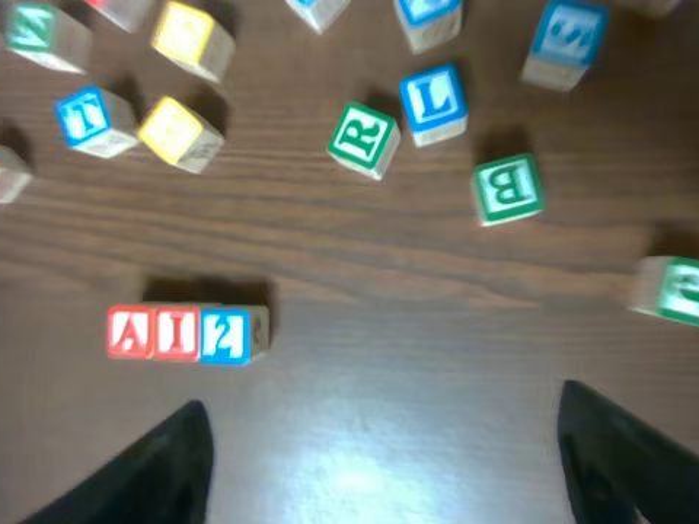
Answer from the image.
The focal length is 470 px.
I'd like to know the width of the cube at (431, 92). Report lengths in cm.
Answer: 3.0 cm
